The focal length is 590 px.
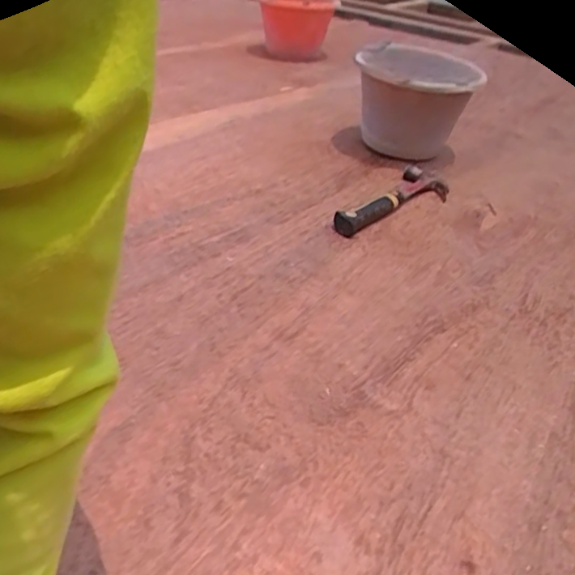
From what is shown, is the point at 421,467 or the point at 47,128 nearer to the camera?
the point at 47,128

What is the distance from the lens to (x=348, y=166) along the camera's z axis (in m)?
1.043

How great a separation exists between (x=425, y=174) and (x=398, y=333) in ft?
1.206

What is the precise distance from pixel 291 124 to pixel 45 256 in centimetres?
112.4

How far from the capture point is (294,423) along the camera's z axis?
549mm

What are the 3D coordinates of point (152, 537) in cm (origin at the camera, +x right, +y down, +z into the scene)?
(-10.2, 18.9, 44.9)

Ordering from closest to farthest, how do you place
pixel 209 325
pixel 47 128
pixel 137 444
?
pixel 47 128, pixel 137 444, pixel 209 325

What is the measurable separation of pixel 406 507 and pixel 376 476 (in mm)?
35

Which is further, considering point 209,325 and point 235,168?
point 235,168

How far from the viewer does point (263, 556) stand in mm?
444

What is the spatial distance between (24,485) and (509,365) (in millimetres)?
524

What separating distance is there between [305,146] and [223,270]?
1.673ft

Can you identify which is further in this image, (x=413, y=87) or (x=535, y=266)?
(x=413, y=87)

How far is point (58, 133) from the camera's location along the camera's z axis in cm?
18.0

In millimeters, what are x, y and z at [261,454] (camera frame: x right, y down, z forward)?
(-23, 146, 516)

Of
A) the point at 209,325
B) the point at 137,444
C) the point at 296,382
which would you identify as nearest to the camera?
the point at 137,444

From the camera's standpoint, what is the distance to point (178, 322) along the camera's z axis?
660mm

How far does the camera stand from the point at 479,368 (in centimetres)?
64.0

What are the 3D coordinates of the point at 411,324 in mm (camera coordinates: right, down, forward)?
(144, 43, 690)

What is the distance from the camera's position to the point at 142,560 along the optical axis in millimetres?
433

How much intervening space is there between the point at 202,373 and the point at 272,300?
152mm

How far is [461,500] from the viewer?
503 millimetres

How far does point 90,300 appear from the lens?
0.223 m
